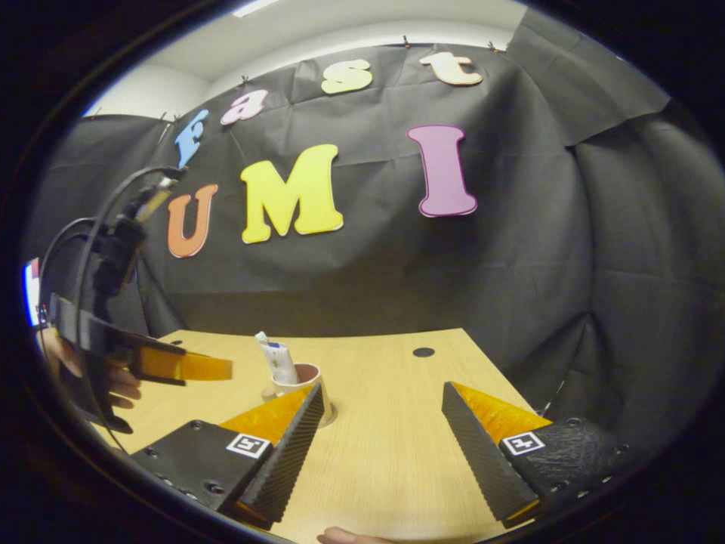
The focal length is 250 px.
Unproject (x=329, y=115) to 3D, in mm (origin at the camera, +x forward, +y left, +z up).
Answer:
(682, 131, 621)

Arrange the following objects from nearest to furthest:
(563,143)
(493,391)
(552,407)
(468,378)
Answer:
(493,391), (468,378), (563,143), (552,407)

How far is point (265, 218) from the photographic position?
733 millimetres

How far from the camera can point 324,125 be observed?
684 millimetres

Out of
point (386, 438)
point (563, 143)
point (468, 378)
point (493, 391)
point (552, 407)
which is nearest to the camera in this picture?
point (386, 438)

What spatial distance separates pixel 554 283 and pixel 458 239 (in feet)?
1.114

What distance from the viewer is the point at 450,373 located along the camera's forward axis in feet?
1.401

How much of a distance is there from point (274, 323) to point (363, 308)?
0.311 m

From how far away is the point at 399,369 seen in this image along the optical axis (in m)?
0.480

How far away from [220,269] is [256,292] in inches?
7.47

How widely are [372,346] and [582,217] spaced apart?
772mm

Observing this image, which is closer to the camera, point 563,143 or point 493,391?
point 493,391

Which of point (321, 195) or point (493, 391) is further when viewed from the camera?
point (321, 195)

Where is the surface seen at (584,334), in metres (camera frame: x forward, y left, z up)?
(0.493, -0.692, -0.219)

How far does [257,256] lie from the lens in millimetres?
739

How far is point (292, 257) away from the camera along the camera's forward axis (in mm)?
717

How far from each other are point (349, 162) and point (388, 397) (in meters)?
0.691

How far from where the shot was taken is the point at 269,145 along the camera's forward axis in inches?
28.14

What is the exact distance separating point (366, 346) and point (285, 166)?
68.6 centimetres

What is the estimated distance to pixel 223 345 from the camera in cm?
68.8

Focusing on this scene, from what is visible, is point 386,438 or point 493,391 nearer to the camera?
point 386,438

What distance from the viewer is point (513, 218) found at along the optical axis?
568mm

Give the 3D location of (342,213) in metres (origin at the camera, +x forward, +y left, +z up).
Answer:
(0.675, 0.059, 0.190)
